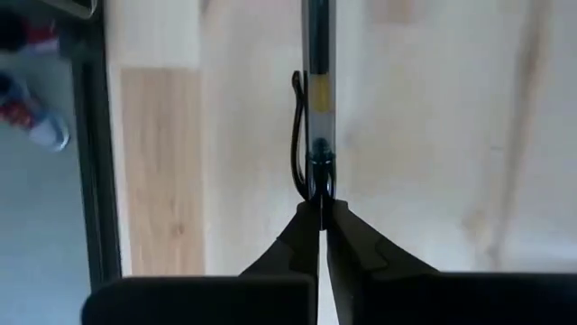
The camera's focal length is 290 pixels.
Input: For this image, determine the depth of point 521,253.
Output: 17.2 cm
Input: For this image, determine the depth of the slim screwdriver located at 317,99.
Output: 9.6 cm
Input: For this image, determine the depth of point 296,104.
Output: 15.6 cm
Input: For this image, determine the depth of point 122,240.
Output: 17.5 cm
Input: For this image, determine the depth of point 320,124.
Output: 9.8 cm
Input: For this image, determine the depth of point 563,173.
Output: 16.4 cm
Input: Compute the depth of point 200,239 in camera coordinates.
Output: 17.4 cm
